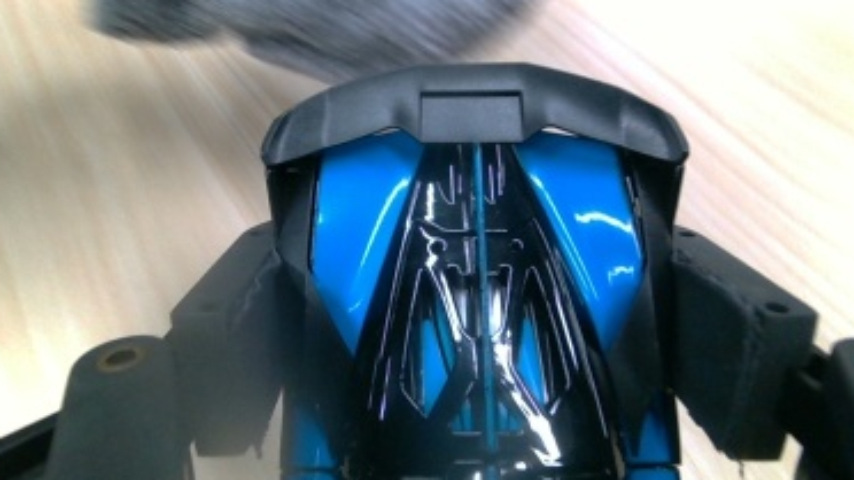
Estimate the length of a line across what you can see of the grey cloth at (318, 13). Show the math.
True span ≈ 12.5 cm
Opposite edges: (95, 13), (515, 13)
Span in pixels = 515 − 95 = 420 px
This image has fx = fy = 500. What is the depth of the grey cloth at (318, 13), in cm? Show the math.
Distance = focal length × true span / span in pixels = 500 × 12.5 / 420 = 14.9 cm
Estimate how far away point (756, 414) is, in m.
0.065
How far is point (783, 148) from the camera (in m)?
0.196
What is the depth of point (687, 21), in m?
0.233
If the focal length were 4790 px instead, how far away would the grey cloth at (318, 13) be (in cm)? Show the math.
Distance = focal length × true span / span in pixels = 4790 × 12.5 / 420 = 142.6 cm
